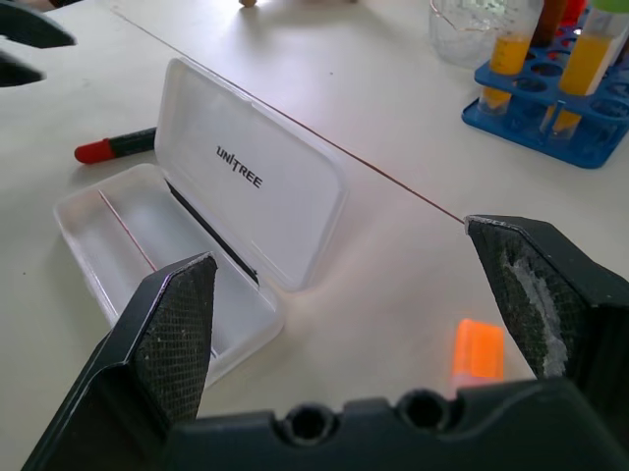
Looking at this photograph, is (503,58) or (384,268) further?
(503,58)

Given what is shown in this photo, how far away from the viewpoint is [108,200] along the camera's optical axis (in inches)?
11.88

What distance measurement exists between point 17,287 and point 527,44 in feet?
1.420

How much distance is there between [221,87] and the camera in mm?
251

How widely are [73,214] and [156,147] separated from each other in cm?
8.1

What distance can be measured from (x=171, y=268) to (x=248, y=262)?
16.2cm

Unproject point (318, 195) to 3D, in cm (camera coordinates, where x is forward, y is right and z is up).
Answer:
(20.4, 0.5, 2.1)

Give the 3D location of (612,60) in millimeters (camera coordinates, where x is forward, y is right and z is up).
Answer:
(305, 241, 139)

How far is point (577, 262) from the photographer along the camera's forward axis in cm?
6.5

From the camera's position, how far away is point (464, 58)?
0.456 meters

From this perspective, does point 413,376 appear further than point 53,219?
No

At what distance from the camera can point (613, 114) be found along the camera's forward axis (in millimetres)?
309

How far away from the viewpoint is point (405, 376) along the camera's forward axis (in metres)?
0.218

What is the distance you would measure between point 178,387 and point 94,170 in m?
0.328

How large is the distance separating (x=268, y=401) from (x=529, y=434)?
184 millimetres

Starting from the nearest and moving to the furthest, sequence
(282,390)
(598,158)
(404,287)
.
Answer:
(282,390) → (404,287) → (598,158)

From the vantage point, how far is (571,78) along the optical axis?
312 mm

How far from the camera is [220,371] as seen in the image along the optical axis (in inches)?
8.49

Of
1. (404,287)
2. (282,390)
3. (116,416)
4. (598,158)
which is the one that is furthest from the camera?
(598,158)

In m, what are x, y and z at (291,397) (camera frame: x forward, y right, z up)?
(0.209, -0.010, -0.088)

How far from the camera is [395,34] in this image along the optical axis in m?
0.534

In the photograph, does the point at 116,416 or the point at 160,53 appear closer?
the point at 116,416

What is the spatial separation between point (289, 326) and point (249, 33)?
1.472ft
